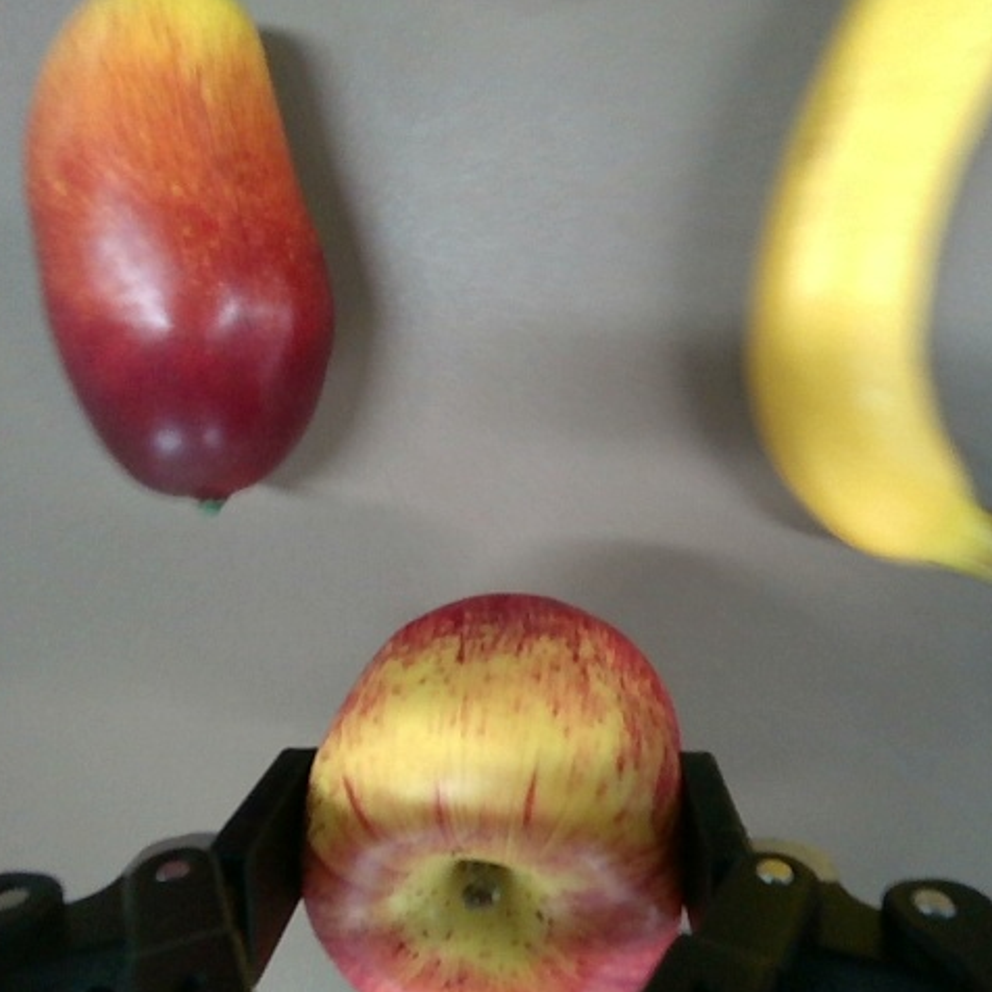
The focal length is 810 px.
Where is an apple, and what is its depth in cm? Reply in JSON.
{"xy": [490, 855], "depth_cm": 12.7}
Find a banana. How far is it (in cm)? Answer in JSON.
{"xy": [911, 78], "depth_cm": 17.1}
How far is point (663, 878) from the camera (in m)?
0.131
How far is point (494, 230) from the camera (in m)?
0.221
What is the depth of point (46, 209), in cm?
17.9
